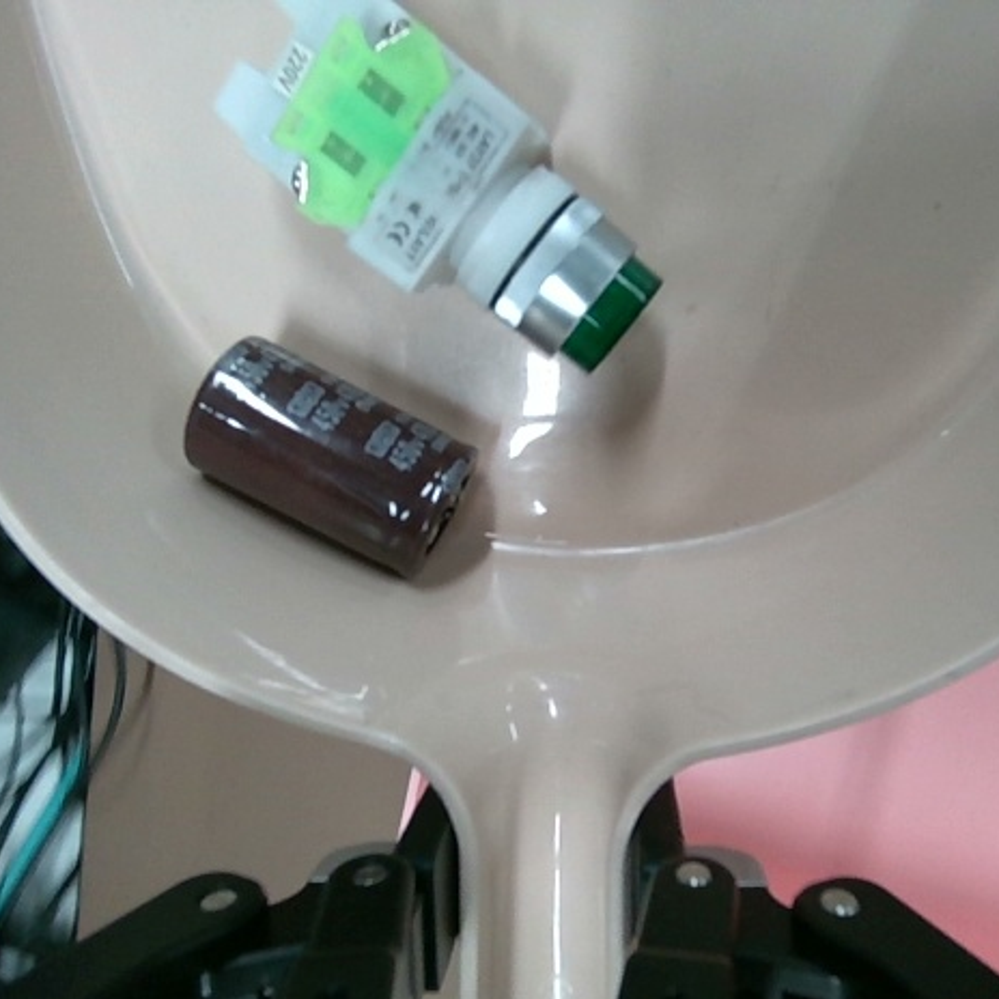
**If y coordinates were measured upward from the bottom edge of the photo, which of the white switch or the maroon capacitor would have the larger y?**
The white switch

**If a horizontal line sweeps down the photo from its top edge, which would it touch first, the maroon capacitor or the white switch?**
The white switch

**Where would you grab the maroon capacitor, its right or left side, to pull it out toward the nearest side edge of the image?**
Left

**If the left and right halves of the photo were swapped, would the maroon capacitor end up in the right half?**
Yes

